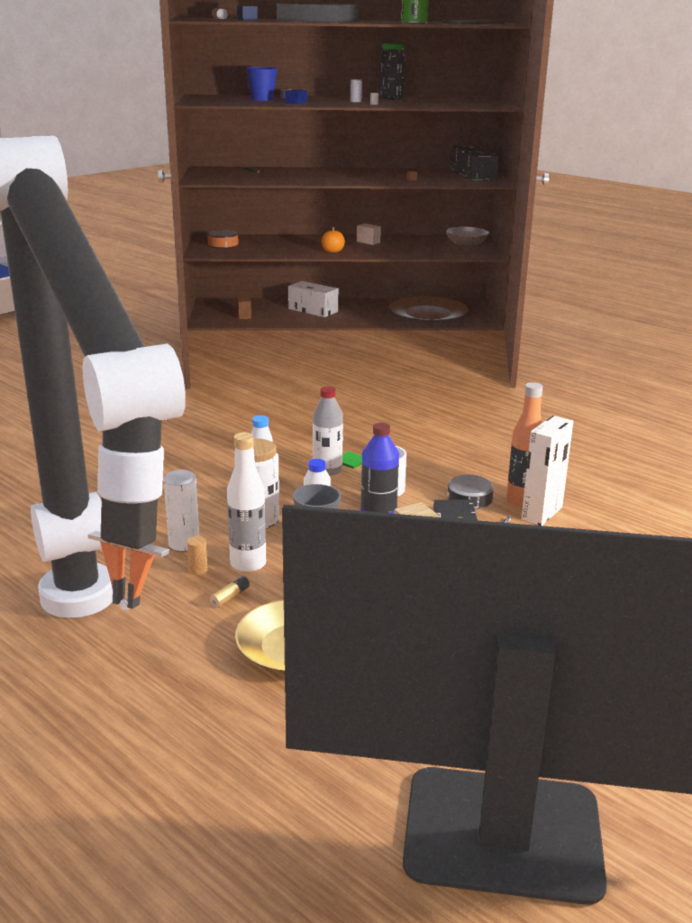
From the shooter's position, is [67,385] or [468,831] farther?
[67,385]

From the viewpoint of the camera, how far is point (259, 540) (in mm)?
1589

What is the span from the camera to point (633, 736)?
40.27 inches

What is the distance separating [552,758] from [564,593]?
0.212 meters

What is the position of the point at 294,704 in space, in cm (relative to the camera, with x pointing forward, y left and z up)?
(106.9, 5.7, -26.7)

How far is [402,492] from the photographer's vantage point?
185.4 centimetres

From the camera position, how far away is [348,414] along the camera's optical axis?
7.201 feet

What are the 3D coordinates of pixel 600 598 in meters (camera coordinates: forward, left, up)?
(0.955, -0.250, -0.134)

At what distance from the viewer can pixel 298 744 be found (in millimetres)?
1094

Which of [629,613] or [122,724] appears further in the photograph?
[122,724]

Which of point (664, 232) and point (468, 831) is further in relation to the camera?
point (664, 232)

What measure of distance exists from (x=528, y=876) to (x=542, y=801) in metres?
0.113

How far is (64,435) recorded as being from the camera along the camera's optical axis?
1.378 m

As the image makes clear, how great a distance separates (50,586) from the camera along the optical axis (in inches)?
58.74

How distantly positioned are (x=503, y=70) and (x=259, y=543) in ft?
5.792

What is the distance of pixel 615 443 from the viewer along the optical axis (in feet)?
6.813

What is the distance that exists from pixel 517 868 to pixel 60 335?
2.902ft

